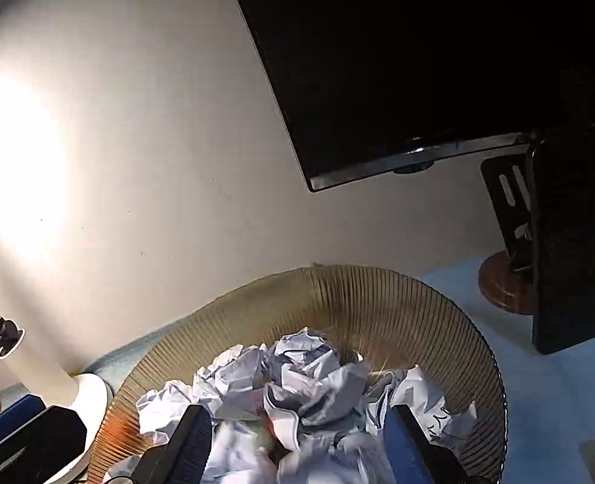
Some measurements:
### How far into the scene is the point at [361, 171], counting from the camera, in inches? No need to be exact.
The point at [361, 171] is at a depth of 8 inches.

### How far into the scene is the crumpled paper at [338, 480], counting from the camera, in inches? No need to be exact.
The crumpled paper at [338, 480] is at a depth of 6 inches.

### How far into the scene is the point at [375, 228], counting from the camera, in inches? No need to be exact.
The point at [375, 228] is at a depth of 13 inches.

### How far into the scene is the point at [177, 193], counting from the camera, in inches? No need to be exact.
The point at [177, 193] is at a depth of 13 inches.

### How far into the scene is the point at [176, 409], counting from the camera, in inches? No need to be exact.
The point at [176, 409] is at a depth of 9 inches.

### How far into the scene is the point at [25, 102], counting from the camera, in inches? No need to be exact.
The point at [25, 102] is at a depth of 10 inches.

